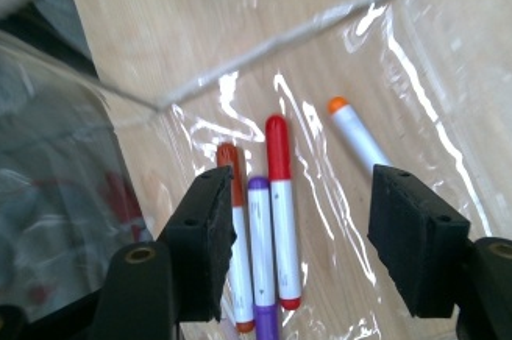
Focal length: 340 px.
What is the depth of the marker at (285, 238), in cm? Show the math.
True size: about 13.5 cm
Edges: (275, 115), (291, 310)
Size in pixels = sqrt((291 - 275)^2 + (310 - 115)^2) = 196 px
Depth = focal length * true size / size in pixels = 340 * 13.5 / 196 = 23.4 cm
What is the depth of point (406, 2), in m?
0.240
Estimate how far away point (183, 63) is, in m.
0.263
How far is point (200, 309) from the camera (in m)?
0.077
